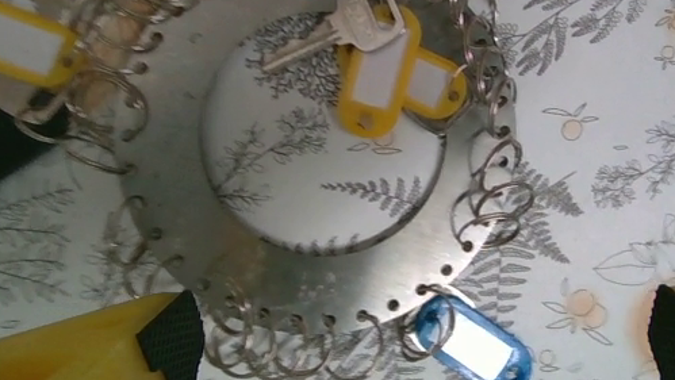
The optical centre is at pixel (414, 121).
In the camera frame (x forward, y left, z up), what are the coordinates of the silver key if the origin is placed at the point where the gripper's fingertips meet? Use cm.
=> [9.4, 3.0, 6.7]
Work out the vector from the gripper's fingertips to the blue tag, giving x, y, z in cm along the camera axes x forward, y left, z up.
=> [9.8, -2.1, -5.1]
